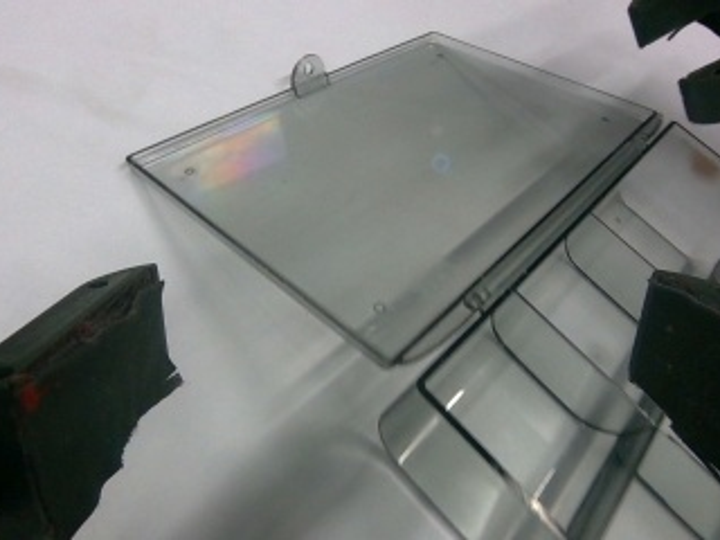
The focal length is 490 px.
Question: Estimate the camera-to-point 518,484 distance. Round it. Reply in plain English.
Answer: Roughly 15cm from the viewpoint.

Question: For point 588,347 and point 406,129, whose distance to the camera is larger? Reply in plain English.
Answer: It's point 406,129.

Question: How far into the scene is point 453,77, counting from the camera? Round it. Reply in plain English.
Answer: Looks like 26cm.

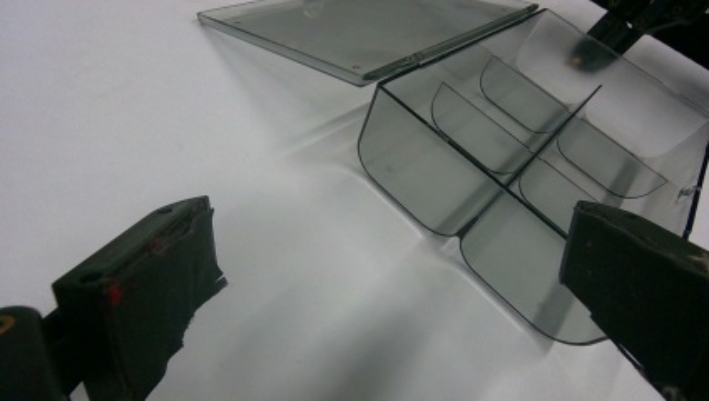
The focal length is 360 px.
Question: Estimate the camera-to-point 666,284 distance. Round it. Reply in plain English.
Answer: Roughly 6cm from the viewpoint.

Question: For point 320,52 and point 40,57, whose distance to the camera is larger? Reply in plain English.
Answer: It's point 320,52.

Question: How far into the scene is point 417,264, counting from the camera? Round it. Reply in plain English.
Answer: Looks like 15cm.

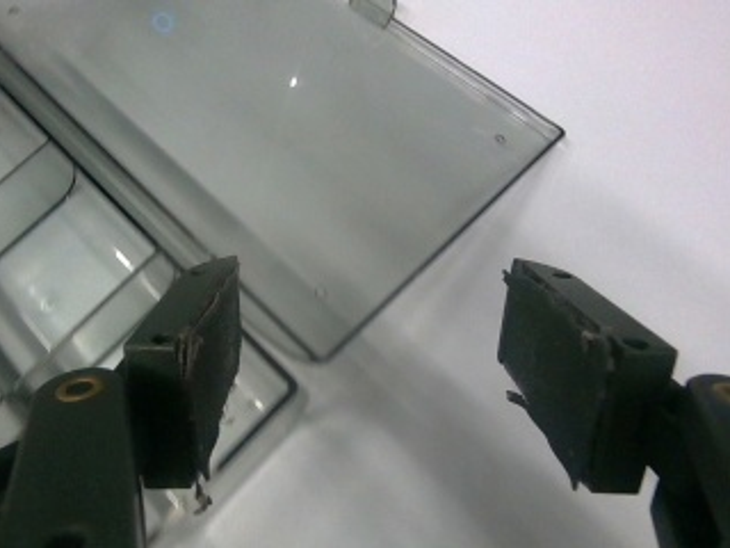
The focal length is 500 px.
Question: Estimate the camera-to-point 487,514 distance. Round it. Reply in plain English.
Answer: Roughly 14cm from the viewpoint.

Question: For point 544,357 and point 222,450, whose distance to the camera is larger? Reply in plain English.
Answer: It's point 222,450.

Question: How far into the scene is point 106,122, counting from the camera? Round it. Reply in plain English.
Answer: Looks like 19cm.

